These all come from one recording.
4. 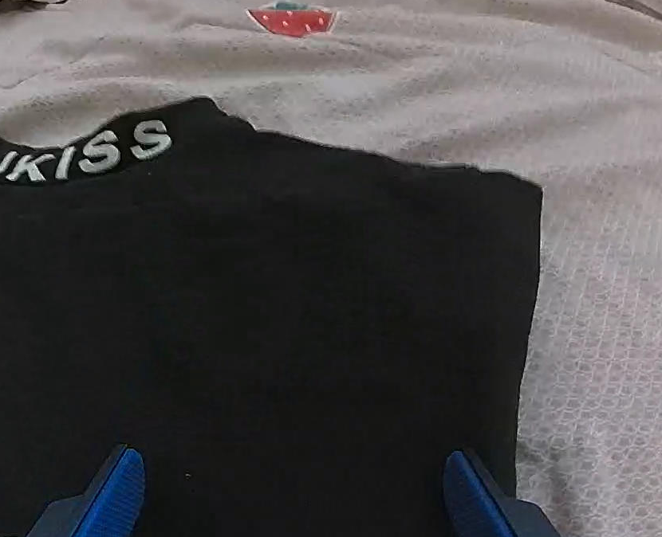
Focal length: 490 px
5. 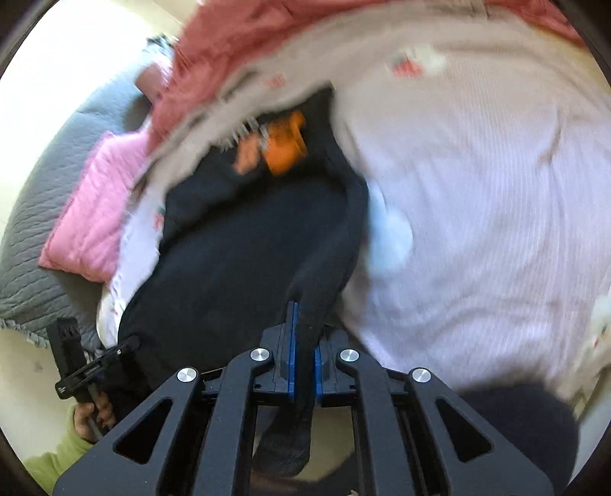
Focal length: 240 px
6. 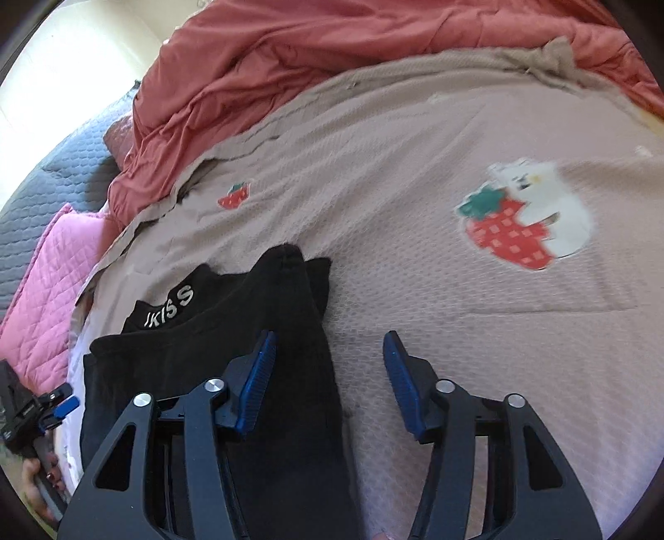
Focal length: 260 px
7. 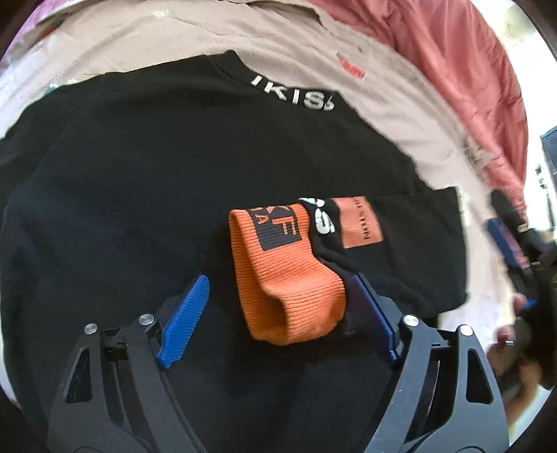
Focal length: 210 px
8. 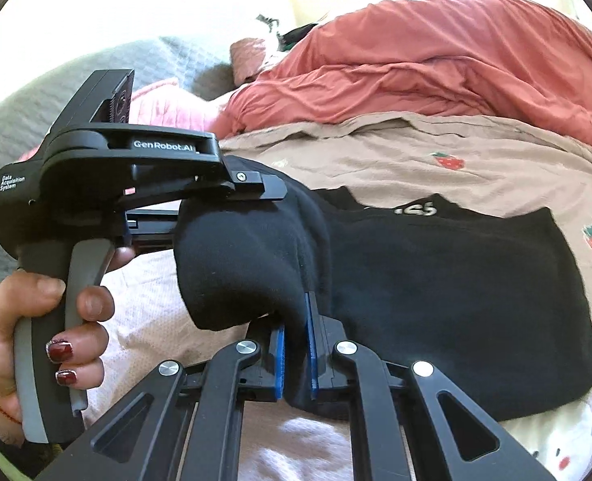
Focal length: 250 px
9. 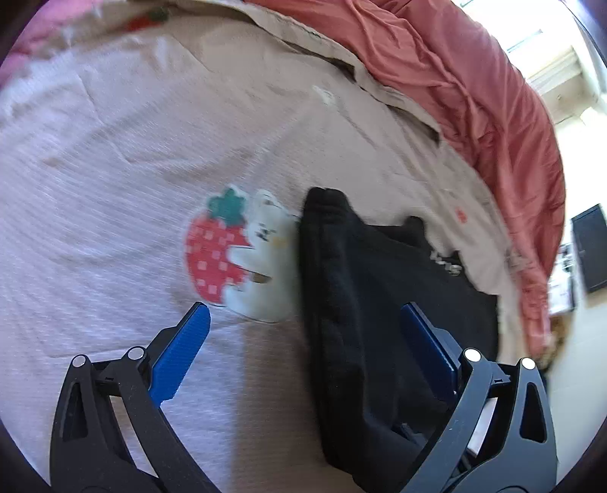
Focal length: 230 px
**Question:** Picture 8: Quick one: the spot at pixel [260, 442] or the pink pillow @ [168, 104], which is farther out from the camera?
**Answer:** the pink pillow @ [168, 104]

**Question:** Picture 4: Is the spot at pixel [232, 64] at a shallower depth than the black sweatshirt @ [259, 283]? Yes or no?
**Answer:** no

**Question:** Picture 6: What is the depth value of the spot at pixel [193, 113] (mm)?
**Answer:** 368 mm

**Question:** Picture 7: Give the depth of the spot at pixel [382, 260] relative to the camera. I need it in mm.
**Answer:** 163 mm

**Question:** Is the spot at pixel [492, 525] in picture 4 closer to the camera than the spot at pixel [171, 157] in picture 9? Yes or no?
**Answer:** yes

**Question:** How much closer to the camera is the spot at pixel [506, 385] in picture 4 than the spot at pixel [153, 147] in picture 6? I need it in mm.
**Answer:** 282 mm

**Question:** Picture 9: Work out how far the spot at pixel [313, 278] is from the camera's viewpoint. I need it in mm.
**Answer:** 136 mm

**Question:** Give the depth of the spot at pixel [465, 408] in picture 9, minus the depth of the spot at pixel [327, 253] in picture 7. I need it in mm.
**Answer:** -103 mm

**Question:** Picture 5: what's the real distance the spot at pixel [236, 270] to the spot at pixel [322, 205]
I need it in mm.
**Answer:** 121 mm

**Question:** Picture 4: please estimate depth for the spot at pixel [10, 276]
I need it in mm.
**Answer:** 154 mm

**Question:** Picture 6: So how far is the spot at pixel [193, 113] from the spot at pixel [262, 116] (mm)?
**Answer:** 142 mm

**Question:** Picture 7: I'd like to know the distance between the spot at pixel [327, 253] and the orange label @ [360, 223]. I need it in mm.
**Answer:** 44 mm

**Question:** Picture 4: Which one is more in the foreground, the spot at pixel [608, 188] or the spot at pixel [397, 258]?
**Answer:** the spot at pixel [397, 258]

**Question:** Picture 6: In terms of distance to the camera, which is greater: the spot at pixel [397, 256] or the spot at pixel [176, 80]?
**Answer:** the spot at pixel [176, 80]

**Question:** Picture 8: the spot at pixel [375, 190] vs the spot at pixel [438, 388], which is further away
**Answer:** the spot at pixel [375, 190]

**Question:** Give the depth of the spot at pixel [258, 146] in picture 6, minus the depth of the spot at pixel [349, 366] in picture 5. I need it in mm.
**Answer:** 284 mm

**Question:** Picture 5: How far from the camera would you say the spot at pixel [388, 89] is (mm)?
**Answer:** 247 mm

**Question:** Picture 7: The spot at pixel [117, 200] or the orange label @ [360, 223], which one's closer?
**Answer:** the spot at pixel [117, 200]

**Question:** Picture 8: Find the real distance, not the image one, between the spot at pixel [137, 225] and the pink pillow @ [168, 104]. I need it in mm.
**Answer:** 734 mm

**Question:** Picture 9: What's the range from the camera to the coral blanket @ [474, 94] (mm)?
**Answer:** 346 mm

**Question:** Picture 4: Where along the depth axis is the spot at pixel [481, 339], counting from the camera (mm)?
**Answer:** 136 mm

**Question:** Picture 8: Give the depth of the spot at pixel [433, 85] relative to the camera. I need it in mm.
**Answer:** 419 mm

